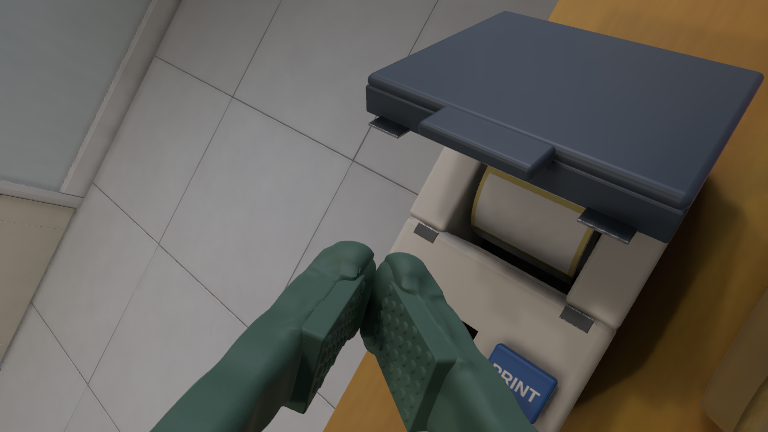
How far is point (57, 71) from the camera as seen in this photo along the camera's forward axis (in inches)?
66.04

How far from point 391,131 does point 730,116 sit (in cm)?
12.1

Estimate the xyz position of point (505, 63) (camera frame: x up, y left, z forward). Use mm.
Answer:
(65, -52, 194)

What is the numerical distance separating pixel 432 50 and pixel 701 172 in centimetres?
11.8

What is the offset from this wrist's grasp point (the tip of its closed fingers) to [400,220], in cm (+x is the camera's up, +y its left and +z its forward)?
(0.9, -4.9, 108.2)

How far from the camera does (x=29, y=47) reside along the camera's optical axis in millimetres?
1584

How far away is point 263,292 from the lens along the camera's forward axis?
1.390 m

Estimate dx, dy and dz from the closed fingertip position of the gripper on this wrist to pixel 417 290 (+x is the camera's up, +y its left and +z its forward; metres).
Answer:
(0.002, -0.013, -0.018)

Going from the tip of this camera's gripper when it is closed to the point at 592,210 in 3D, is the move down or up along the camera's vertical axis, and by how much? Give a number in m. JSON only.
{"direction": "up", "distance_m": 0.023}

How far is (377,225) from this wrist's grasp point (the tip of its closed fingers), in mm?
1113

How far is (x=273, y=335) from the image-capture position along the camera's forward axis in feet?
0.294

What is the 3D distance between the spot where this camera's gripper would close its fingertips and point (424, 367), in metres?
0.040

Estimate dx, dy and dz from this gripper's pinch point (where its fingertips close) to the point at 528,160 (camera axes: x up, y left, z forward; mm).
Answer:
(38, -49, 5)

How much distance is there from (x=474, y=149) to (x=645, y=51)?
4.63 inches

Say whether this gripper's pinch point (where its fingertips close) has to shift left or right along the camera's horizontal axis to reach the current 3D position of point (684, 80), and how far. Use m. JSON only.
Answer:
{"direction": "right", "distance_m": 0.125}

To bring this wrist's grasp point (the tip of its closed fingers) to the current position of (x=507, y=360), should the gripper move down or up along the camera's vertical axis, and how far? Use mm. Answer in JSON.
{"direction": "down", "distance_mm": 49}

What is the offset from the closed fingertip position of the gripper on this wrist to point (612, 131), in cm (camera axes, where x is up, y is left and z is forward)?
(4.9, -8.1, 1.8)

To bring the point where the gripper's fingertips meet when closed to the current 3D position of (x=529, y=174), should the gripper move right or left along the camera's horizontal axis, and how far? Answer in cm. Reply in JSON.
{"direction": "right", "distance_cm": 4.9}

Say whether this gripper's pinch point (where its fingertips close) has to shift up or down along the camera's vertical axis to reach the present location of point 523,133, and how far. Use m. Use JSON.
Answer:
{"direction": "up", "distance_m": 0.049}

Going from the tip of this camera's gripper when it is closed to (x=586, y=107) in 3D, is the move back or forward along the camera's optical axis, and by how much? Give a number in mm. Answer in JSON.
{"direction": "forward", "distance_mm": 30}
